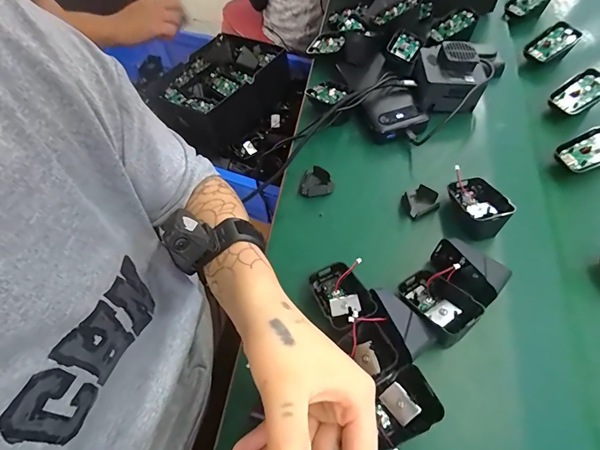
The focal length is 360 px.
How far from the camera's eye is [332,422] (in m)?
0.217

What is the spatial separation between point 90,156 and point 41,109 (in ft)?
0.150

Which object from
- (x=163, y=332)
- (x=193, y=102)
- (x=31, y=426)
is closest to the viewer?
(x=31, y=426)

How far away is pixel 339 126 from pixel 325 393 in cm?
35.3

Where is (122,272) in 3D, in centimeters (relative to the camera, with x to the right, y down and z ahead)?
(-13.5, 3.6, 27.1)

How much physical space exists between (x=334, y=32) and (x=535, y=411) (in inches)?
21.23

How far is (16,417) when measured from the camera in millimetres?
202

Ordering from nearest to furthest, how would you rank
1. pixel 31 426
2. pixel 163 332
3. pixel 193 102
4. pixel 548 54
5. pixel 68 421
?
pixel 31 426, pixel 68 421, pixel 163 332, pixel 548 54, pixel 193 102

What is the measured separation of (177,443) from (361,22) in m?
0.600

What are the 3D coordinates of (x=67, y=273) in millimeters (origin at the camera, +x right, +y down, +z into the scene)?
(-144, 30, 220)

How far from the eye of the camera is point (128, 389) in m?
0.320

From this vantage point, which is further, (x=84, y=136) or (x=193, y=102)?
(x=193, y=102)

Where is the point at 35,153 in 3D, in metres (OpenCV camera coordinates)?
(-0.148, -0.040, 0.199)

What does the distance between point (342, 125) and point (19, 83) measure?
350mm

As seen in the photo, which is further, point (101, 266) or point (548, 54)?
point (548, 54)

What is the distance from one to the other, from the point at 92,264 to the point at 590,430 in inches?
17.00

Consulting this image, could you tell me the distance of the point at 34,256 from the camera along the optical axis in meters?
0.199

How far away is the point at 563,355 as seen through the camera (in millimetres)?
341

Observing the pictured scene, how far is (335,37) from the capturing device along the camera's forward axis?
533 mm

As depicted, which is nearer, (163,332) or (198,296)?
(163,332)

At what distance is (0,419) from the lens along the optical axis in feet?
0.639

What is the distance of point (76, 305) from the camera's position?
0.225 m

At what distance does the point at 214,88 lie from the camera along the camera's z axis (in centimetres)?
70.3
